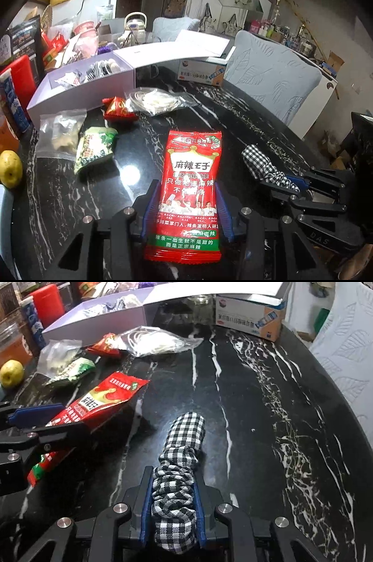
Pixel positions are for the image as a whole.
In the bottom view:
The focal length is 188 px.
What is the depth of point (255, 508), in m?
0.114
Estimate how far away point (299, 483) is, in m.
0.119
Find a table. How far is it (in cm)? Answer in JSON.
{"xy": [253, 403], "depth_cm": 17.9}
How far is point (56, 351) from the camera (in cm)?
24.7
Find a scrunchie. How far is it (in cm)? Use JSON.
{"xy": [176, 479], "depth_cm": 9.7}
